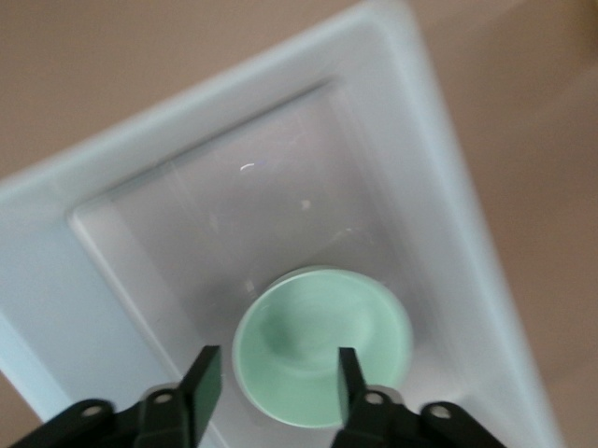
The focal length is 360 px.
Operator: Gripper needs to go left or right to reach the bowl near (322, 341)?
Robot: right
Operator: How far to go forward till I'm level with the bowl near (322, 341) in millimetres?
Robot: 129mm
